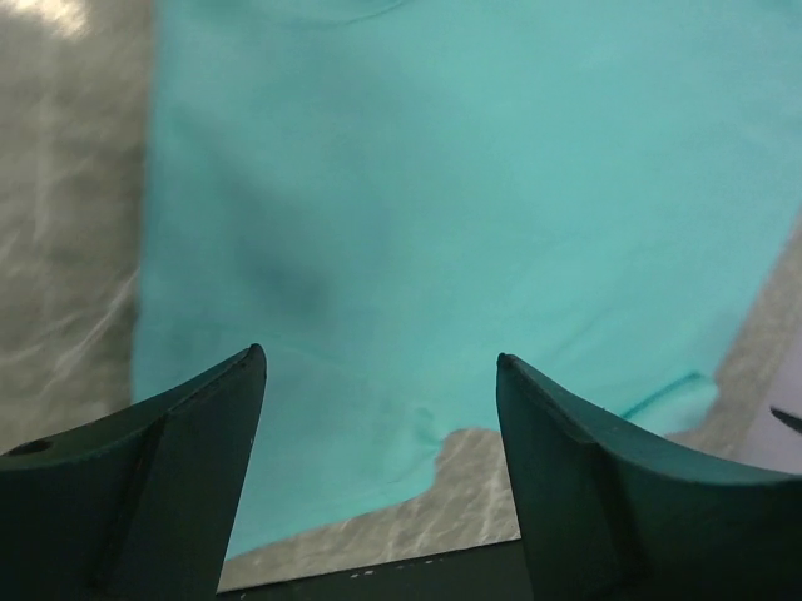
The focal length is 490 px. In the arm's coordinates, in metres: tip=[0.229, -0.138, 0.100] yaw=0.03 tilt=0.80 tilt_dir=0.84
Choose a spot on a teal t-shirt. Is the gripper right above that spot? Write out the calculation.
Teal t-shirt: at (402, 193)
Where the gripper would land: (270, 287)
Gap right in the picture ≈ 0.069 m
Gap up in the picture ≈ 0.037 m
Picture right, in the arm's axes = (cos(yaw), sin(yaw)) = (cos(0.03), sin(0.03)) = (1.000, 0.030)
Picture up, in the arm's axes = (-sin(yaw), cos(yaw)) = (-0.030, 1.000)
Move = gap right * picture right + gap up * picture up = 0.069 * (1.000, 0.030) + 0.037 * (-0.030, 1.000) = (0.068, 0.039) m
New position = tip + move = (0.229, -0.138) + (0.068, 0.039) = (0.297, -0.099) m
Distance to move = sqrt(0.068^2 + 0.039^2) = 0.078 m
Lined up (within 0.02 m)? 0.078 >= 0.02, so no
